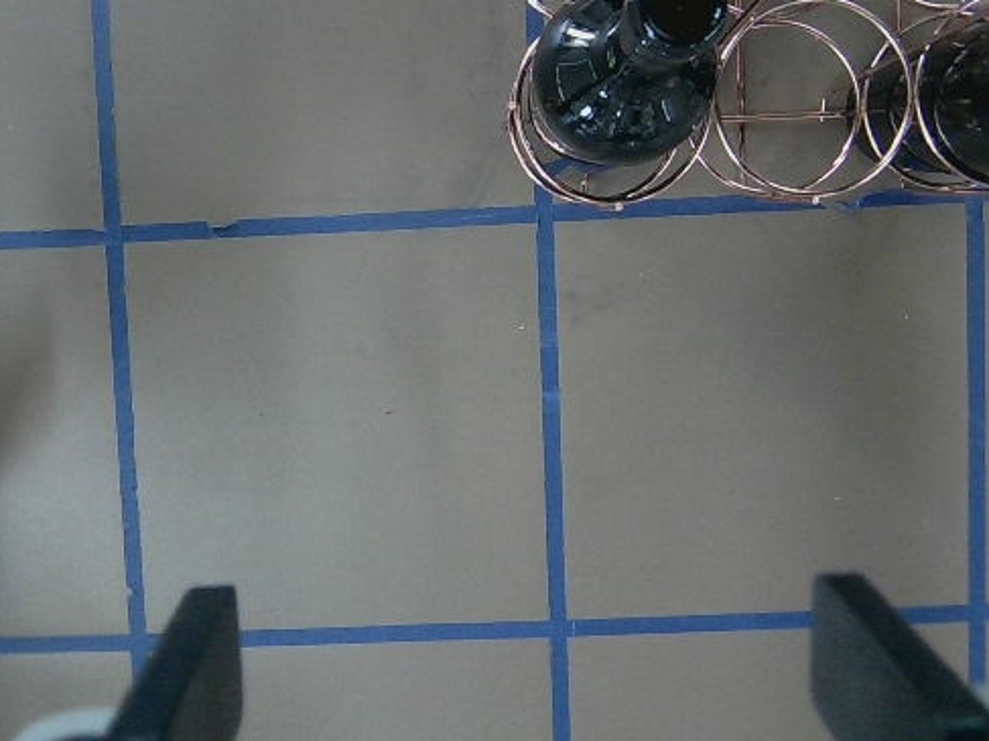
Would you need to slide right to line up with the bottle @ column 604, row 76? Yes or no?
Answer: yes
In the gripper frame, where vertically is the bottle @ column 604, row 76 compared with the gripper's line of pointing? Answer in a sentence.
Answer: In the gripper's frame, the bottle @ column 604, row 76 sits relative to its pointing line, up or down, at 0.106 m up.
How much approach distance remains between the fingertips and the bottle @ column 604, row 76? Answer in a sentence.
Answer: Ignoring sideways offset, the bottle @ column 604, row 76 is ahead of the fingertips along the gripper's axis by 0.187 m.
